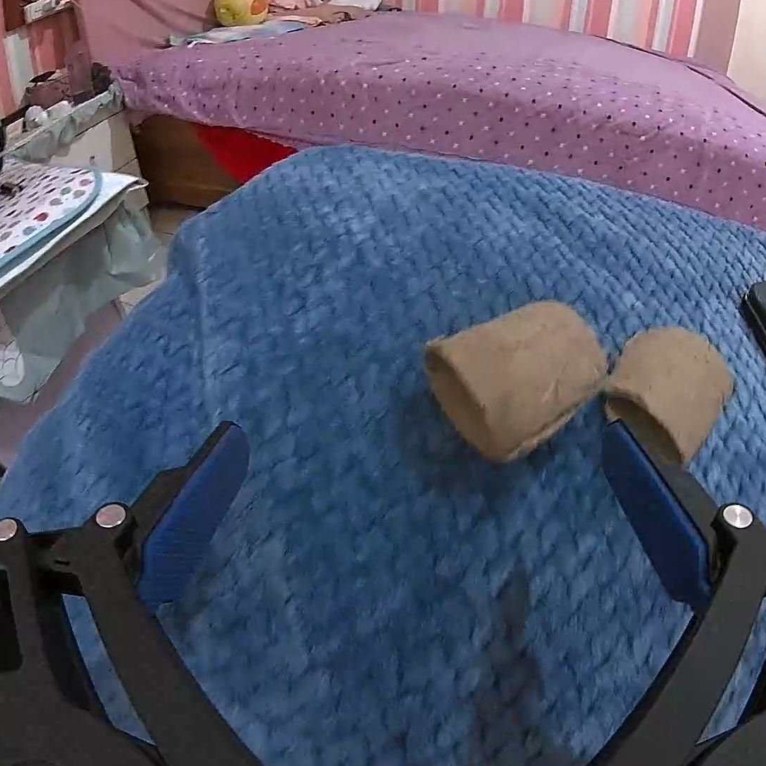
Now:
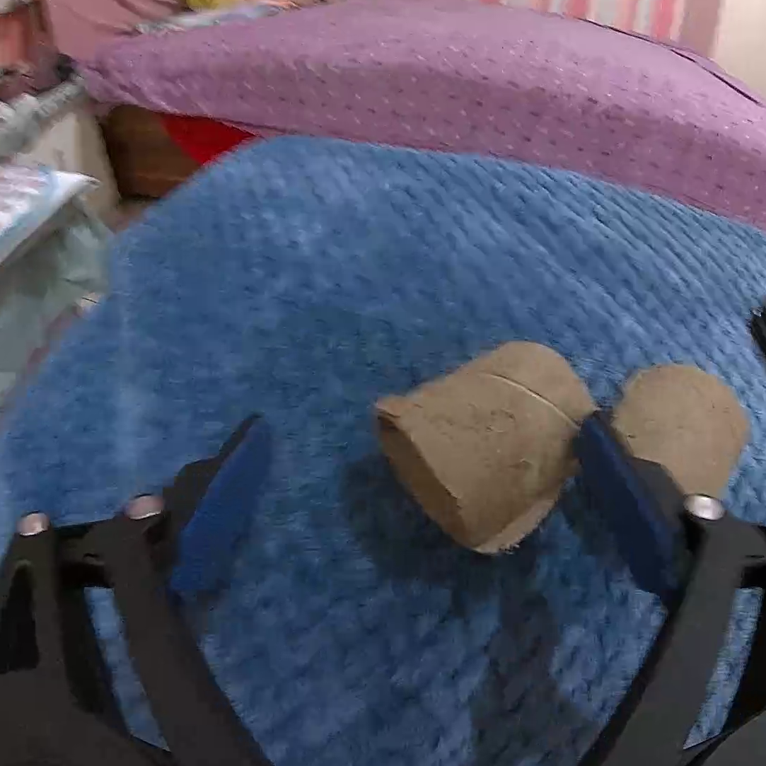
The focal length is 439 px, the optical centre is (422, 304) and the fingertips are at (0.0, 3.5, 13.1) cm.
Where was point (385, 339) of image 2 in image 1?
[428, 304]
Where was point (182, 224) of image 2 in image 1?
[248, 213]
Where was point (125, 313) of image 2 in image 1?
[203, 283]
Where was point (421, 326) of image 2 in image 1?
[458, 296]
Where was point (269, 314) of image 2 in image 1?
[331, 284]
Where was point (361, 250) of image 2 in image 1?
[405, 236]
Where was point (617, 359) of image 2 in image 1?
[619, 326]
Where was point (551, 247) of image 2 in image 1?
[565, 238]
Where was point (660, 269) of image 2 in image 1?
[659, 258]
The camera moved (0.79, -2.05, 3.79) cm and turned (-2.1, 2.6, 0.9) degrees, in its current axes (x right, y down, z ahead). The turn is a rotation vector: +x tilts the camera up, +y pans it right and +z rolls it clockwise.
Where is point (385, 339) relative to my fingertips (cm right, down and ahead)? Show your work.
In image 1: (428, 304)
Lens distortion: small
Without the rotation = (428, 304) rotated by (2.1, -2.6, -0.9) degrees = (408, 288)
Parallax in y = 288 - 339 = -51 px
Pixels from centre = 288 - 304 = -16 px
Depth = (focal length · move down - pixels from centre · move ahead) / parallax = (439 · (-2.05) - (-16) · 3.79) / (-51) = (-899.95 - (-60.64)) / (-51) = -839.31 / (-51) = 16.5 cm
Right of the camera = (x - centre x) · depth / focal length = (385 - 422) · 16.5 / 439 = -1.4 cm
Down from the camera = (y - centre y) · depth / focal length = (339 - 304) · 16.5 / 439 = 1.3 cm
From the fingertips = (right, down, depth) - fingertips = (-1.4, 1.3, 16.5) - (0.0, 3.5, 13.1) = (-1.4, -2.2, 3.4) cm
Is that point where the fingertips would close? no
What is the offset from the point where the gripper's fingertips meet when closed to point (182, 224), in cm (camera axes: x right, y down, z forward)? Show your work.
In image 1: (248, 213)
Lens distortion: too large to triangulate
Estimated depth ≈ 20.6 cm
Right of the camera ≈ -12.8 cm
Down from the camera ≈ -4.3 cm
From the fingertips = (right, down, depth) - fingertips = (-12.8, -4.3, 20.6) - (0.0, 3.5, 13.1) = (-12.8, -7.8, 7.5) cm
Is that point where the fingertips would close? no
